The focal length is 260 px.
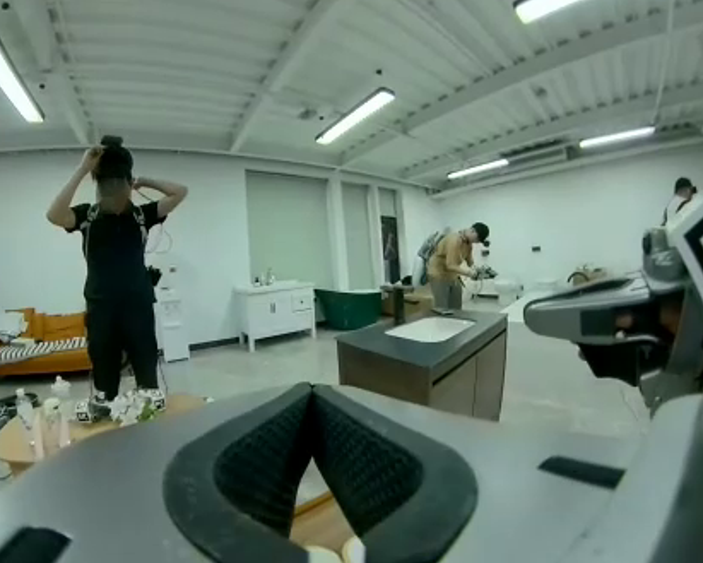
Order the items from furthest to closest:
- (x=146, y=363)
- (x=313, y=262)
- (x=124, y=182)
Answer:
(x=313, y=262) → (x=146, y=363) → (x=124, y=182)

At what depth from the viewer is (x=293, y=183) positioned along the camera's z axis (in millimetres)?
3753

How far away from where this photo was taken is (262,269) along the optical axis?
11.351 feet

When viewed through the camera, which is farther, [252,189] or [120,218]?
[252,189]

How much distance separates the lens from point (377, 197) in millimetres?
4816

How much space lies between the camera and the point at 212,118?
7.527 feet

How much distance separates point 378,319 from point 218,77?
392.7 cm

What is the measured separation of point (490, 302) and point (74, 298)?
21.605 ft

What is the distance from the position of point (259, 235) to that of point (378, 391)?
300.7 centimetres

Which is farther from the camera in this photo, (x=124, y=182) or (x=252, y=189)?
(x=252, y=189)

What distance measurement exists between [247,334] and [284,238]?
1.52 m

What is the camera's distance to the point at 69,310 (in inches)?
72.52

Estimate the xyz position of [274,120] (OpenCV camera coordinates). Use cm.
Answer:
(-85.0, -188.7, 258.8)

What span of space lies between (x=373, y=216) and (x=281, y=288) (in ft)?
8.20

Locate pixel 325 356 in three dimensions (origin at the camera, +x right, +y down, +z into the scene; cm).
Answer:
(-27.0, 83.8, 281.7)

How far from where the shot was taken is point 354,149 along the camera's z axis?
3684mm

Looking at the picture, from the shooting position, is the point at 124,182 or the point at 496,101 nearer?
the point at 124,182

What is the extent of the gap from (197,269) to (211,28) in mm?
2534

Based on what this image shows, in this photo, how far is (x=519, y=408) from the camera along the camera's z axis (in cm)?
160.1

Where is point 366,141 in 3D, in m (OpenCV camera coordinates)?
(0.273, -2.025, 3.466)

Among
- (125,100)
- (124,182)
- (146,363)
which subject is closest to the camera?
(124,182)

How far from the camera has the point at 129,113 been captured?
174.0cm

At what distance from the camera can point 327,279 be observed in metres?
4.26
